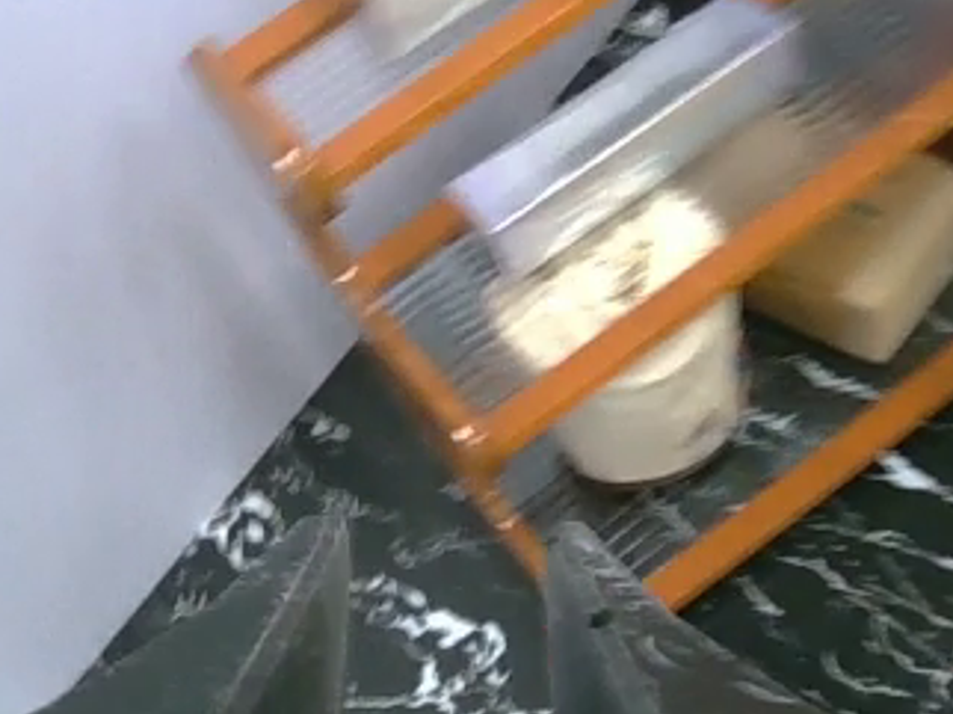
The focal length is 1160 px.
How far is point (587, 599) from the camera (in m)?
0.113
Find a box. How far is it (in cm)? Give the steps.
Pixel: (862, 277)
Edges: (810, 332), (945, 163)
Size in the image = √((945 − 810)² + (332 − 163)²) = 216 px
Actual size ≈ 11.0 cm
Depth = focal length × actual size ÷ size in the image = 1160 × 11.0 ÷ 216 = 59.1 cm
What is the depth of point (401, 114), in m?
0.408
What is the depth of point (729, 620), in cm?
57.5
